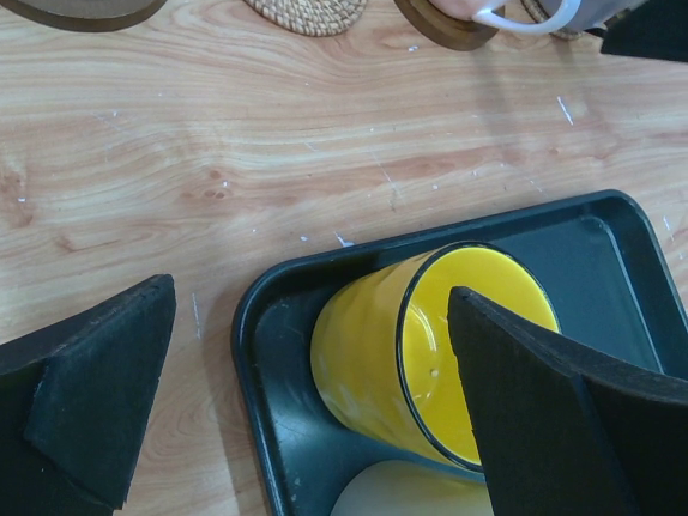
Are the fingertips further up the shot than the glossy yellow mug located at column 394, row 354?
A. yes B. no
A
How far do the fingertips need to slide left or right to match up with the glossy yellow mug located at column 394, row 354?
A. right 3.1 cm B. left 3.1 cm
A
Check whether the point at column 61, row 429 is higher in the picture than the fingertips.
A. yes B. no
B
